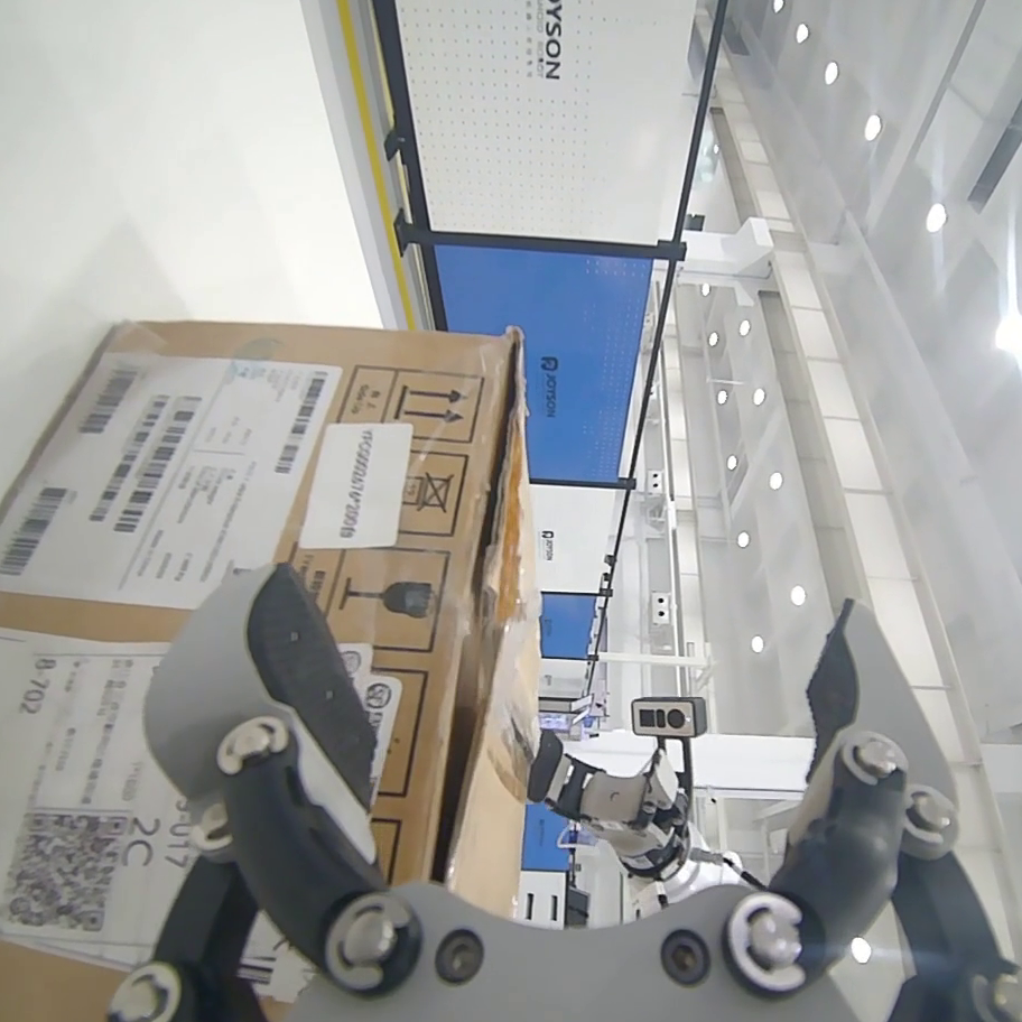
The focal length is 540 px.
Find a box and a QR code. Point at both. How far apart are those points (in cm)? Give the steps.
Box: pixel (17, 857), depth ≈ 11.7 cm
QR code: pixel (66, 853), depth ≈ 11.8 cm
Gap in the image plane ≈ 1.3 cm
Depth gap = 11.8 - 11.7 = 0.1 cm
Straight-line distance = √(gap in the image plane² + depth gap²) = √(1.3² + 0.1²) = 1.3 cm
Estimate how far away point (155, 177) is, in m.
0.212
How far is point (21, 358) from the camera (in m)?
0.167
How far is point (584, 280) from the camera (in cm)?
226.3
